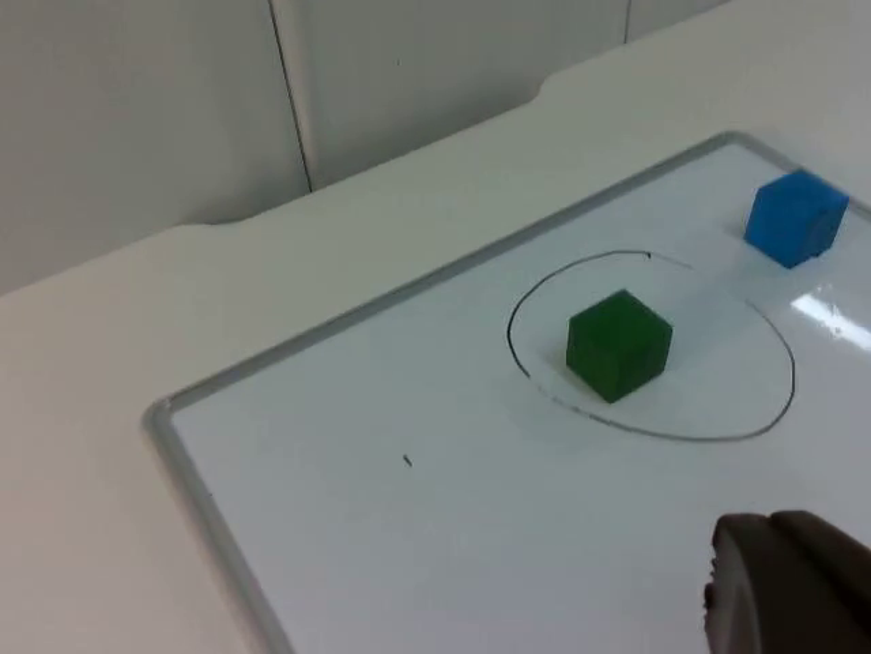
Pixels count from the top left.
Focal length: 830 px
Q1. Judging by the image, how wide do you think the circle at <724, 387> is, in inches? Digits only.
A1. 8.2

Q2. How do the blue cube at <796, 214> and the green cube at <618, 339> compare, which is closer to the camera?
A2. green cube

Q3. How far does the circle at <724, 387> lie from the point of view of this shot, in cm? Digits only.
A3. 58.2

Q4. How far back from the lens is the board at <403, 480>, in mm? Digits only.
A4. 545

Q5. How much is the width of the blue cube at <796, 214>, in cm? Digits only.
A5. 7.2

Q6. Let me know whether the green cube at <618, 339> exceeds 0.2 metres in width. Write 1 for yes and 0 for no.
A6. 0

